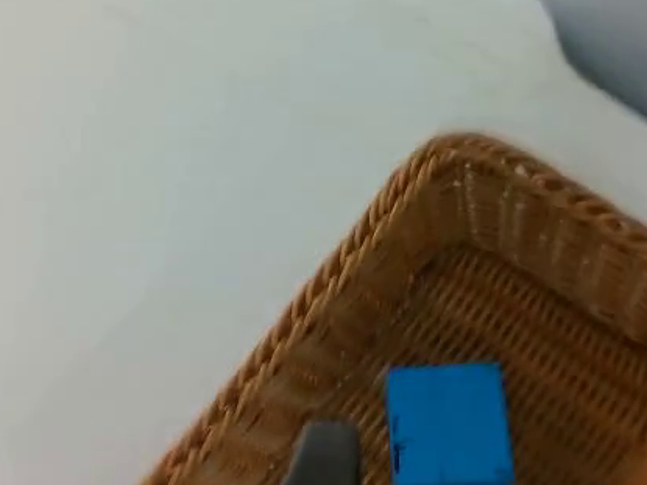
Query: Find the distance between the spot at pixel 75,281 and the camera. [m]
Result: It's roughly 0.500 m from the lens.
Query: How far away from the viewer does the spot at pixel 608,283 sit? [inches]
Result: Maybe 17.6 in.
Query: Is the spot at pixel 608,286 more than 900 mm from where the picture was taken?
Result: nope
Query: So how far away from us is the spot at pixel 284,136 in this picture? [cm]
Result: It's about 52.3 cm away.
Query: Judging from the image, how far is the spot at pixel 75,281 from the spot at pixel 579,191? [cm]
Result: ~25.9 cm
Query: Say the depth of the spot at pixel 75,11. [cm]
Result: Close to 55.7 cm.
